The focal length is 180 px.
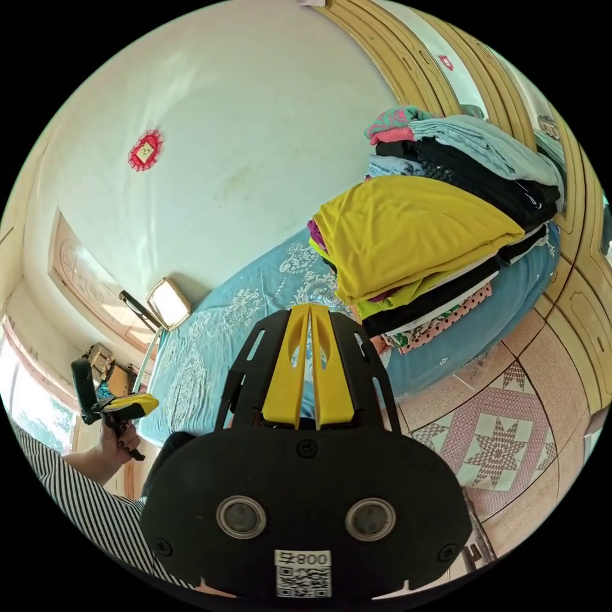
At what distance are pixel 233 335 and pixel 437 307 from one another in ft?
2.822

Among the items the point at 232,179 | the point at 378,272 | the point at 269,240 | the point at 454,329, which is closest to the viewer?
the point at 378,272

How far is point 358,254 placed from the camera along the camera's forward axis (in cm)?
28.7

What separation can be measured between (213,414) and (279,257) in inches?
38.10

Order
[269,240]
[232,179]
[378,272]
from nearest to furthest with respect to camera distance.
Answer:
[378,272] → [232,179] → [269,240]

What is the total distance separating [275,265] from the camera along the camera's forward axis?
1.100 meters

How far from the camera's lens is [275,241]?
129.2 centimetres

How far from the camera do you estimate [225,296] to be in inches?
47.78

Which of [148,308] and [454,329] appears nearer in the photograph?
[454,329]

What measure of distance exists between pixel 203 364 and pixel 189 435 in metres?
0.382

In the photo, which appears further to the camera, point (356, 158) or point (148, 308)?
point (148, 308)

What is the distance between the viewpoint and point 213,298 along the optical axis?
1.321 m

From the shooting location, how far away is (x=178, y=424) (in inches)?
24.83

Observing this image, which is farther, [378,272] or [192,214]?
[192,214]

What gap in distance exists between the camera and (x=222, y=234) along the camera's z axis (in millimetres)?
1176

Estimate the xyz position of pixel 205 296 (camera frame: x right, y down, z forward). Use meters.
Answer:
(-0.943, -0.134, 1.471)

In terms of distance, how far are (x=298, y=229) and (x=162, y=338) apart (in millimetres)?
1661

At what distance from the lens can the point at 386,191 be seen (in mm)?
377

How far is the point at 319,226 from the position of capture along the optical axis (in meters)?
0.457

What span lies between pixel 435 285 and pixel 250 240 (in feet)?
4.199

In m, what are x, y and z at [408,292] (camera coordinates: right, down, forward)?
(0.157, -0.029, 0.255)

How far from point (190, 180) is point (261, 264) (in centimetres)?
80.9

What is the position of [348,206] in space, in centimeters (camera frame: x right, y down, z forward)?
(10.1, -26.6, 40.5)
